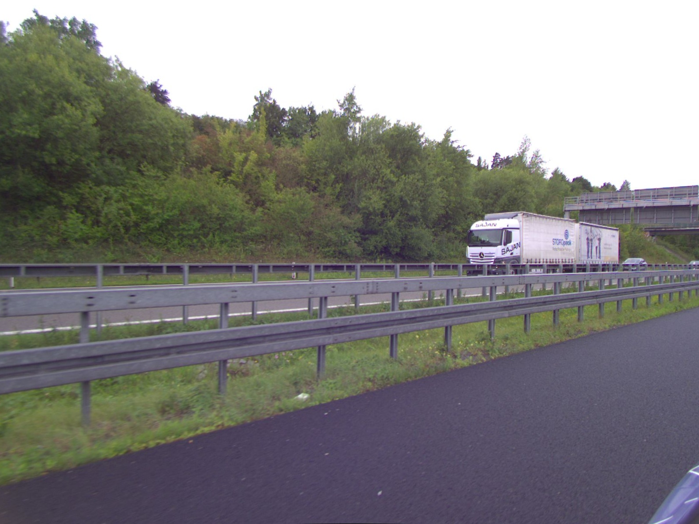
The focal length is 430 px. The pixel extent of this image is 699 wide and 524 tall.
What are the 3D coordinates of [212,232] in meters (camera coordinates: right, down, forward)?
(-8.26, -1.69, 26.23)

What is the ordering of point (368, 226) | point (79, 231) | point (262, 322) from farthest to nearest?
point (368, 226)
point (79, 231)
point (262, 322)

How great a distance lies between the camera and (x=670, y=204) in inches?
1712

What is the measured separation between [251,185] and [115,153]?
995 centimetres

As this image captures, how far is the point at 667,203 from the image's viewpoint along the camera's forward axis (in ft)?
141

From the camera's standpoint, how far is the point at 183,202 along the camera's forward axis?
81.4ft

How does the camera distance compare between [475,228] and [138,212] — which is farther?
[475,228]

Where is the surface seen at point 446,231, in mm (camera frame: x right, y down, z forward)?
(9913, -2992, 44056)

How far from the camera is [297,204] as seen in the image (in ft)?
96.9

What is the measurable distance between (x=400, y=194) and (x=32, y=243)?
970 inches

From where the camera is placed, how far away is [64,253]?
21385mm

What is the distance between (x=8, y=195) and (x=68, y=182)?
3509 mm

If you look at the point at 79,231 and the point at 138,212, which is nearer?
the point at 79,231

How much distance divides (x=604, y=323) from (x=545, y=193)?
172 feet

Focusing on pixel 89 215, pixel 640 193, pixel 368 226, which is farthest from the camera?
pixel 640 193

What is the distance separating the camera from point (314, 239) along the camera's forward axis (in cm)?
3199

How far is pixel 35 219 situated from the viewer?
73.5 ft

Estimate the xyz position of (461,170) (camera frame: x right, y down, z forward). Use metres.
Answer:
(11.25, -8.88, 43.40)

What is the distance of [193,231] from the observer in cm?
2749

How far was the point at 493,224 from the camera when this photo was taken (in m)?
25.5

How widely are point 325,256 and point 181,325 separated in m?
24.1

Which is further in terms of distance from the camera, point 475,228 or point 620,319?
point 475,228

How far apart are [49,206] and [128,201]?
363 centimetres
